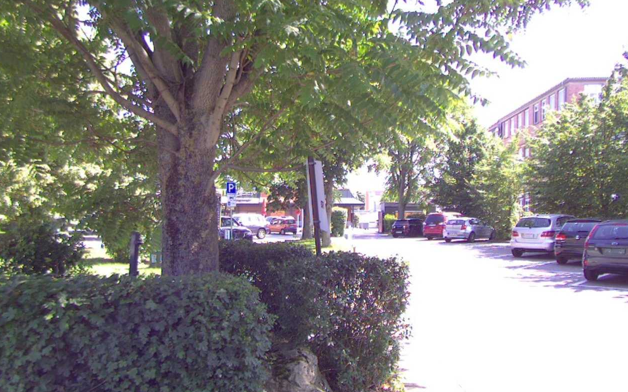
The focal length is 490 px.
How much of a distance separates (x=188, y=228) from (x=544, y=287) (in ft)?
29.2

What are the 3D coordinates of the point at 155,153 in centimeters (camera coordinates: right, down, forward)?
(-153, -39, 467)

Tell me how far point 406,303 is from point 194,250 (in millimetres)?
5592

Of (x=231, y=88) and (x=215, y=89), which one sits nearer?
(x=215, y=89)

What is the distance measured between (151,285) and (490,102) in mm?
3522

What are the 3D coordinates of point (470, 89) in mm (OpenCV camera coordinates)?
(1272, -837, 4151)

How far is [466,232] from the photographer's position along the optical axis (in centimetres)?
2936

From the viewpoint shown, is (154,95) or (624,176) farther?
(624,176)

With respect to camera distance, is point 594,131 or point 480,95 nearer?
point 480,95

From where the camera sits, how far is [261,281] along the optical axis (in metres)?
5.48

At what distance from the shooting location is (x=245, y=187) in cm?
809

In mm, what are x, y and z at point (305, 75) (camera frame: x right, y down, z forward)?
(-57, -731, 3158)

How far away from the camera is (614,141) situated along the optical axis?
20.4 m

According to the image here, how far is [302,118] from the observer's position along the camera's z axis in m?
4.08

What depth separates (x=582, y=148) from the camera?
20495 millimetres

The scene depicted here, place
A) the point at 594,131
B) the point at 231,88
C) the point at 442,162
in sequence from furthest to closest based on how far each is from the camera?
1. the point at 442,162
2. the point at 594,131
3. the point at 231,88

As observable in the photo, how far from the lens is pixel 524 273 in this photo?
13.0 meters

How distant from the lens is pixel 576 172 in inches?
821

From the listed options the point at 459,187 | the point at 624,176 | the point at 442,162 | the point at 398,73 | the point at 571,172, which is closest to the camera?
the point at 398,73

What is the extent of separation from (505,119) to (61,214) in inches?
2340

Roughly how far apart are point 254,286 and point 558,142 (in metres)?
19.4

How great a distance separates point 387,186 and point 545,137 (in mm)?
24778

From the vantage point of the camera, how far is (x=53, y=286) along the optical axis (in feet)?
13.9
